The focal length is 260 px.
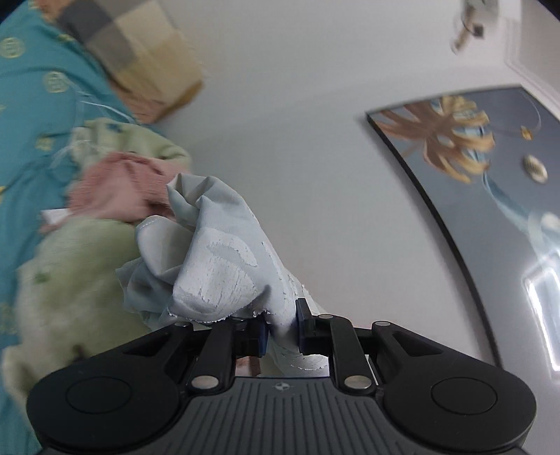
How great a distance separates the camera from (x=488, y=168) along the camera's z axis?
658 mm

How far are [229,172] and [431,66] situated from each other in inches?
48.66

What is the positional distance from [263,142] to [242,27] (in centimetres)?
54.1

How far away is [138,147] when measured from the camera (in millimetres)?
538

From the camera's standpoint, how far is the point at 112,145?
0.496 meters

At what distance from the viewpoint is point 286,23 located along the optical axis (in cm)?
81.0

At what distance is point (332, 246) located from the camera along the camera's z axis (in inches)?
28.72

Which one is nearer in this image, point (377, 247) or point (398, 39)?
point (377, 247)

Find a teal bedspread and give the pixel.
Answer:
[32, 105]

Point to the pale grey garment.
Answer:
(224, 266)

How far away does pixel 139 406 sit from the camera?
0.045 metres

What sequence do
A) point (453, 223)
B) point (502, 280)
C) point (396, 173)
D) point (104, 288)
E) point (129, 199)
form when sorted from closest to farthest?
point (104, 288) < point (129, 199) < point (502, 280) < point (453, 223) < point (396, 173)

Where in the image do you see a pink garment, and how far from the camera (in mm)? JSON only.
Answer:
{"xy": [119, 193], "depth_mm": 412}

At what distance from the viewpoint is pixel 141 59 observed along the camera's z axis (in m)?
0.605

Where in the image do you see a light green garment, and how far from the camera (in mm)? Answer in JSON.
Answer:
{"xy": [77, 280], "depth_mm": 267}

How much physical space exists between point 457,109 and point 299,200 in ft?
2.621

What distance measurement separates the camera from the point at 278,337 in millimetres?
121

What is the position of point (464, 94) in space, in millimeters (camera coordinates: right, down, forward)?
(830, -689, 832)

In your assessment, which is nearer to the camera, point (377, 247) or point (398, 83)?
point (377, 247)

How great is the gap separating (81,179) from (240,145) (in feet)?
2.631

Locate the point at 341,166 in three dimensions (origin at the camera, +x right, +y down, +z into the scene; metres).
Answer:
(0.199, -0.270, 0.859)
